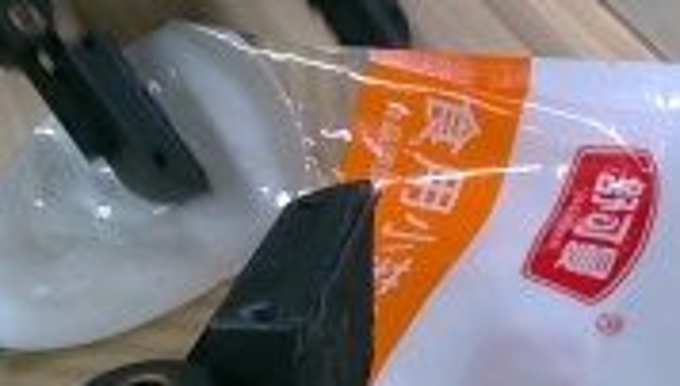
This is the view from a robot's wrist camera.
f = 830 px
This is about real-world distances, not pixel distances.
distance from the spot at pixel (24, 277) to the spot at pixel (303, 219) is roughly 124 mm
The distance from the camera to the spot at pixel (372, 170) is 183 mm.
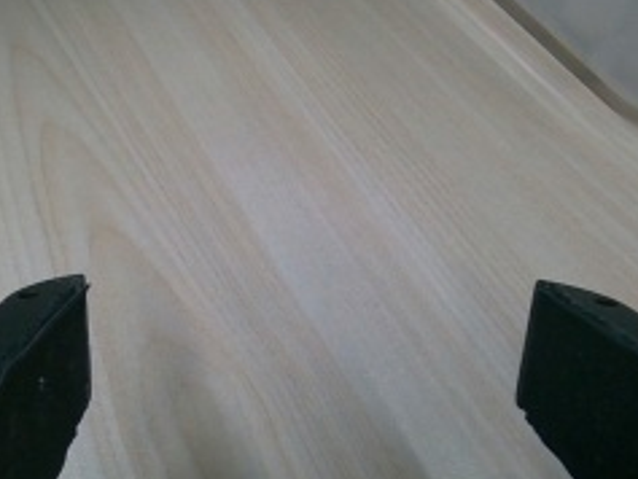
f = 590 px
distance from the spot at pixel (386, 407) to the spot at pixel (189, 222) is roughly 70 mm
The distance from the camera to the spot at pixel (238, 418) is 129 mm.
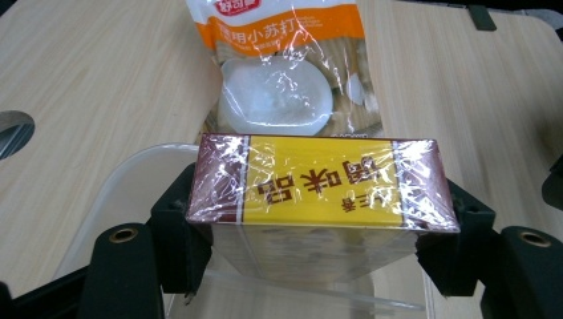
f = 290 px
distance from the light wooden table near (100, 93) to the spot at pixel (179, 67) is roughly 72 mm
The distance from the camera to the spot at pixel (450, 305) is 180 mm.
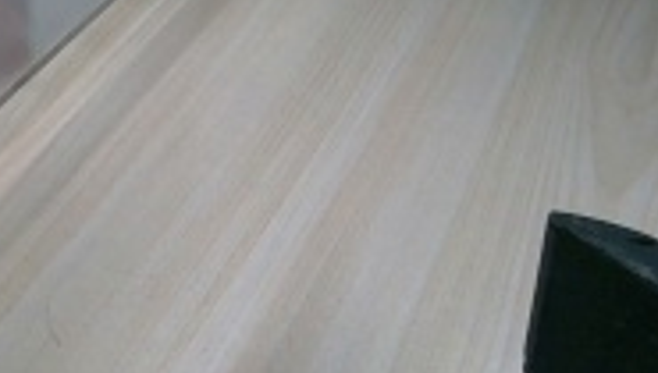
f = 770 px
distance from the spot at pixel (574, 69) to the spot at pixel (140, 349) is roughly 170 mm
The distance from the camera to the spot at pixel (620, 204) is 233 mm.
